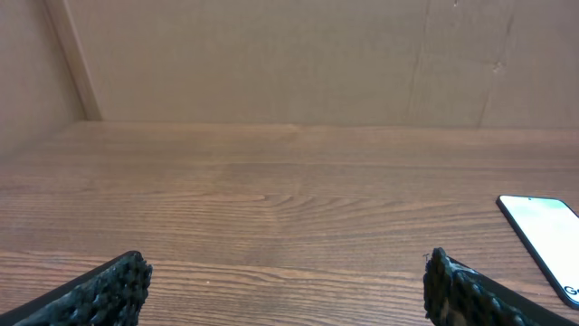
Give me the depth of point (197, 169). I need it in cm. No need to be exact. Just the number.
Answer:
48
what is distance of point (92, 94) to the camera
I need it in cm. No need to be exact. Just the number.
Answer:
65
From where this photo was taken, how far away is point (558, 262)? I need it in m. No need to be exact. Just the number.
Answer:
0.29
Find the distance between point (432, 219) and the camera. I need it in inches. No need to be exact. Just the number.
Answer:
14
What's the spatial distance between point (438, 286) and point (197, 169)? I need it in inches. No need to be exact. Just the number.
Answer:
17
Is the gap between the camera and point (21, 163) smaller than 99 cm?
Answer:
yes
